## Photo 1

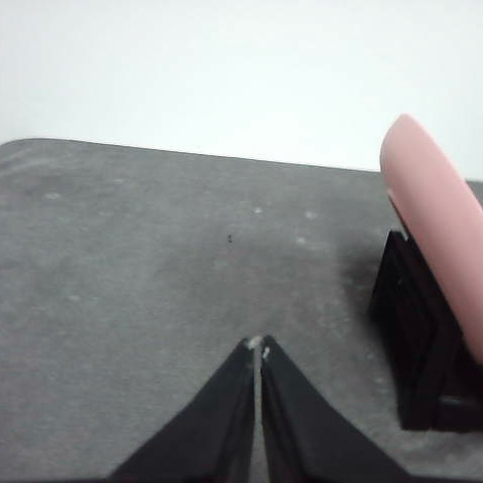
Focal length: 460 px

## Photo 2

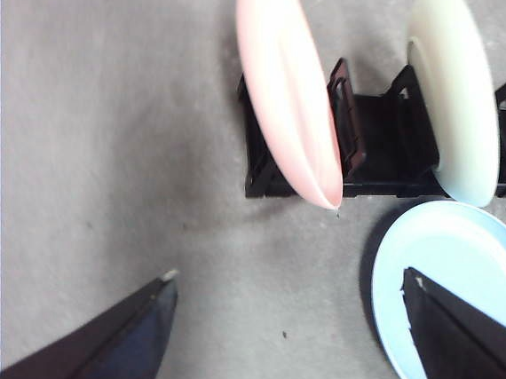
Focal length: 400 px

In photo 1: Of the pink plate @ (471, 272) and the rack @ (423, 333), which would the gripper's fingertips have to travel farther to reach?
rack

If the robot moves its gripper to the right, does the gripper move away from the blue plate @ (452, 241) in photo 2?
No.

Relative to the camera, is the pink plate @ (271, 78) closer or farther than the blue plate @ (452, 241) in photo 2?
closer

